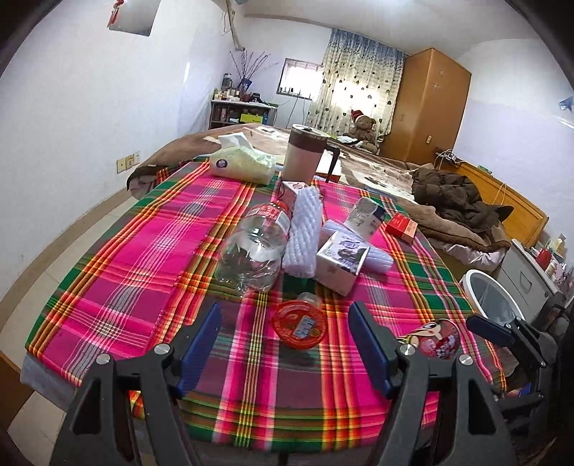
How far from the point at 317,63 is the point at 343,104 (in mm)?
635

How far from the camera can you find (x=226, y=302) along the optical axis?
19.6 cm

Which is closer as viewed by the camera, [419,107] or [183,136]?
[183,136]

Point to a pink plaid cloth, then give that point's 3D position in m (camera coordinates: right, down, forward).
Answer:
[151,251], at (-0.152, 0.003, 0.222)

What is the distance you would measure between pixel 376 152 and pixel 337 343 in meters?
2.748

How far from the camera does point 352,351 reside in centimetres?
17.8

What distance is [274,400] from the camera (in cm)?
13.1

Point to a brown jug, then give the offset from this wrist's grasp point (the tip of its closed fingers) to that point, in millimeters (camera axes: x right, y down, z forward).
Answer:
(303, 154), offset (43, -233, 307)

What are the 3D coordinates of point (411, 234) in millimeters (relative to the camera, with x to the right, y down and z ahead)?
(248, -27, 377)

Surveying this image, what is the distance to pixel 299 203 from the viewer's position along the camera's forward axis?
0.811 feet

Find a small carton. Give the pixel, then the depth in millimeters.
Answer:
(343, 260), 229 millimeters

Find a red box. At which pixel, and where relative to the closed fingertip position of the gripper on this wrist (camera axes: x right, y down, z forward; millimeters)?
[402, 227], offset (236, -75, 263)

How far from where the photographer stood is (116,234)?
0.228 m

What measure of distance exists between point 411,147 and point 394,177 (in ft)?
2.718

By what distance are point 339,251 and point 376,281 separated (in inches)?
2.97

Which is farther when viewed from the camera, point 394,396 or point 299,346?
point 299,346

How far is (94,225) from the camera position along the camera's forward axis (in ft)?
3.091

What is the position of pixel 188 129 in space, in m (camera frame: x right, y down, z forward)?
(-0.904, -1.129, 1.746)

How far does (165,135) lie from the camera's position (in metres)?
1.426

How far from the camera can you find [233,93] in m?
2.070

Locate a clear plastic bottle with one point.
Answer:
(257, 251)

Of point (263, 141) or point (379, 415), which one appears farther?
point (263, 141)

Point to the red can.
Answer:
[436, 338]
